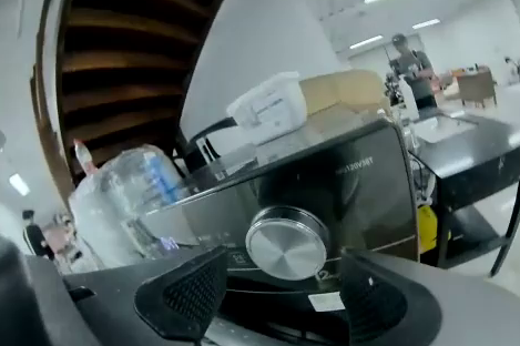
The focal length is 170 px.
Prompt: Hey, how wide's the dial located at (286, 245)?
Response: ~60 mm

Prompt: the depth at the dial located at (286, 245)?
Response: ~115 mm

